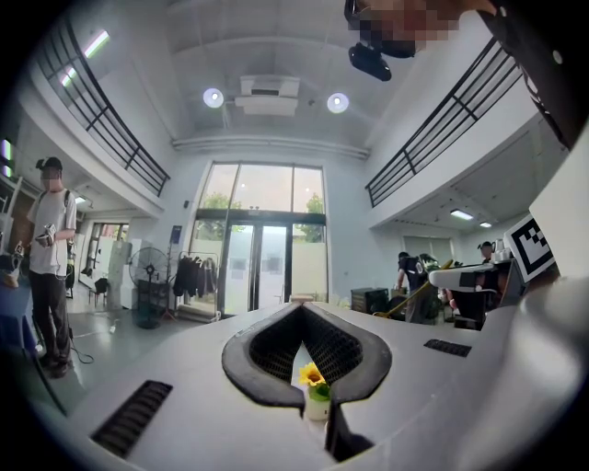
The camera is separated from the surface at column 352, row 166 by 4.16 metres.
The camera is separated from the surface at column 335, row 158 by 4.15 metres.
Of the surface at column 416, row 184 and the surface at column 279, row 199, the lower depth value goes to the surface at column 416, row 184.
The z-distance from the camera to the surface at column 356, row 302 is 2.44 metres.
The surface at column 397, row 272 is at a depth of 3.34 metres.
From the viewpoint of this photo, the surface at column 426, row 243 is 3.75 metres away.
A string stretched from the surface at column 397, row 272 to the surface at column 426, row 243 would measure 1.81 metres.
